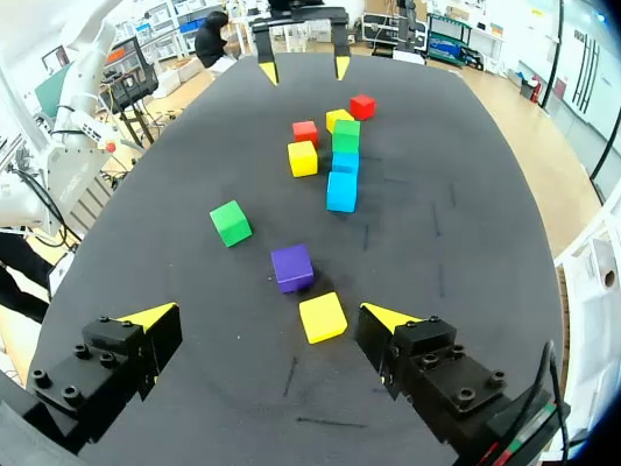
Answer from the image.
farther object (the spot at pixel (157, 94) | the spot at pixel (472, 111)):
spot at pixel (157, 94)
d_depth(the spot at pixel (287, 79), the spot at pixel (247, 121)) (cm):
9.6
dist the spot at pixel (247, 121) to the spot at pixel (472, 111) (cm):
47.6
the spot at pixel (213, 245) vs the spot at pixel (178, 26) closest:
spot at pixel (213, 245)
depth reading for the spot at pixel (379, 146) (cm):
33.1
